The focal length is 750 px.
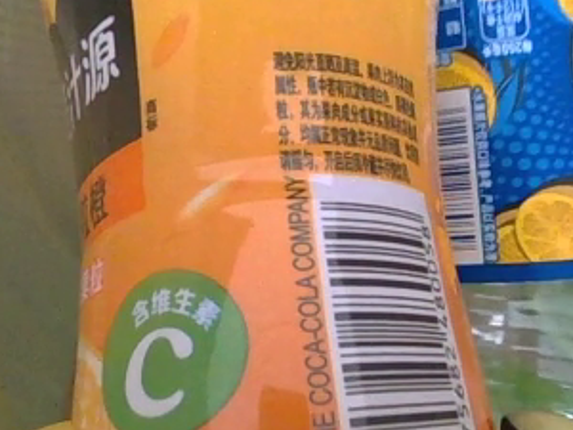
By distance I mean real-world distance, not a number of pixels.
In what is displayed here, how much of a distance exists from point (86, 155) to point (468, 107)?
0.259 ft

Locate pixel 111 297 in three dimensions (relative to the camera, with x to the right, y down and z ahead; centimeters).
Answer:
(-1.8, 0.8, 7.6)

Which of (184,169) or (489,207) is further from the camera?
(489,207)

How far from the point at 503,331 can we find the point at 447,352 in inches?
2.55

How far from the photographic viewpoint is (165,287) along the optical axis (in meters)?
0.073

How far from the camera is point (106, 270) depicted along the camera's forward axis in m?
0.078

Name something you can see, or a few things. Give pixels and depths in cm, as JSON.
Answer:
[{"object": "blue bottle", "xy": [539, 90], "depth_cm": 13.6}, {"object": "orange bottle", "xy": [272, 281], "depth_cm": 7.2}]

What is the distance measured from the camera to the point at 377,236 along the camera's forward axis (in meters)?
0.077

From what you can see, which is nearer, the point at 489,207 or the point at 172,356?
the point at 172,356

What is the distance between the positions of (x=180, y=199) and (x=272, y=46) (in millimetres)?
19

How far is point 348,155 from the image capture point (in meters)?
0.078

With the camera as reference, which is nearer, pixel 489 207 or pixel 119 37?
pixel 119 37

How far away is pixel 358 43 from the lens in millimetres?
82

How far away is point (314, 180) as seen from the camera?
0.076 m

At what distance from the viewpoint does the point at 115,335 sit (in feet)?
0.245

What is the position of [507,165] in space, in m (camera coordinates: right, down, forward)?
(0.040, -0.009, 0.136)

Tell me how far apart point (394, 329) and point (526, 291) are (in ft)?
0.231

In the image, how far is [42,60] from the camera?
0.164m
